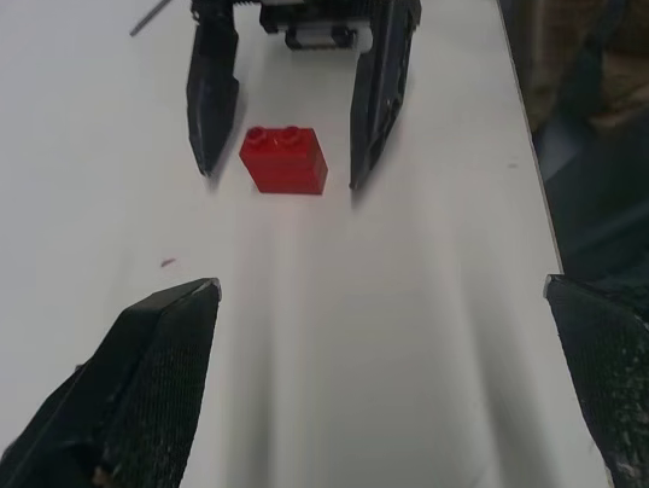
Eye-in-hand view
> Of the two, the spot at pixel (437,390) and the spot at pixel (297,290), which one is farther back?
the spot at pixel (297,290)
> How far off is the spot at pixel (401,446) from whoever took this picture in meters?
0.154 m
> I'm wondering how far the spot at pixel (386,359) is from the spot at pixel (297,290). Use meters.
0.046 m
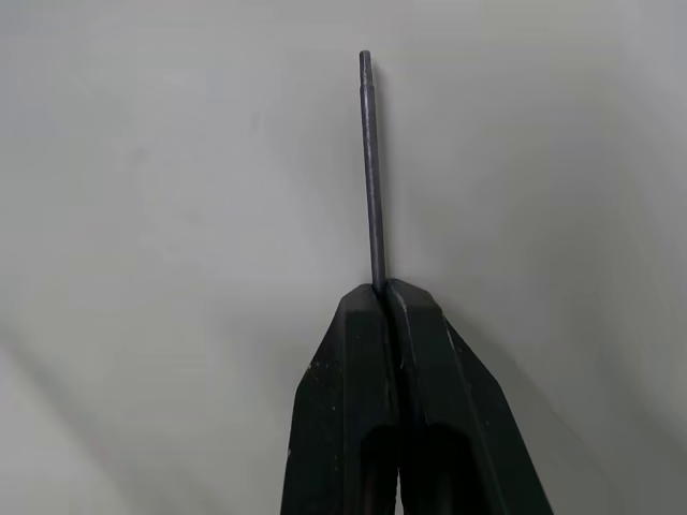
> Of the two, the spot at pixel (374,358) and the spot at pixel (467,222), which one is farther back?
the spot at pixel (467,222)
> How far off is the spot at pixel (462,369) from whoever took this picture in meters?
0.067 m
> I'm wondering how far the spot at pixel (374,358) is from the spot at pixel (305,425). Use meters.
0.015 m
